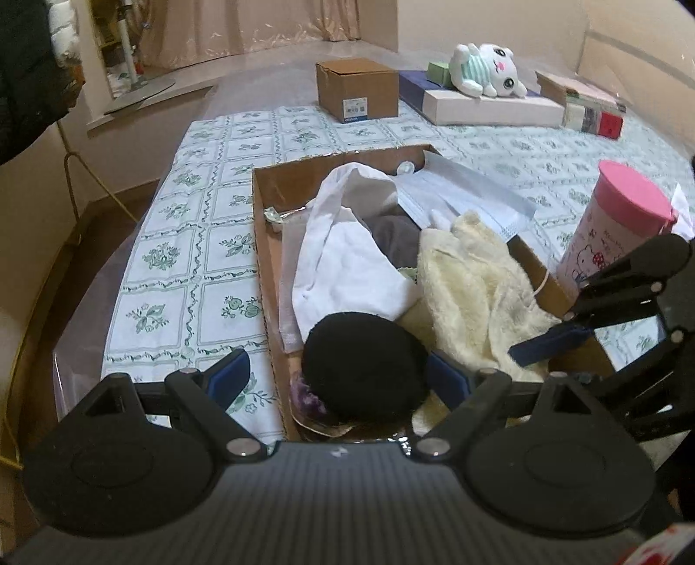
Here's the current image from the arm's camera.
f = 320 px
If you stretched a string from the spot at column 609, row 304 straight to the spot at column 107, row 130, how long would it be (centimetres)?
roughly 170.5 centimetres

In this image, is the spot at column 290, row 14 over 300 centimetres away from the camera? Yes or no?
no

Need depth of the spot at column 609, row 304 from the camera. Give it in centimetres.
roughly 13.8 centimetres

depth from camera for the spot at column 282, row 272
Give it in centimetres.
roughly 27.6 centimetres

Pick the farther one: the spot at column 346, row 237 or the spot at column 107, row 130.
the spot at column 107, row 130

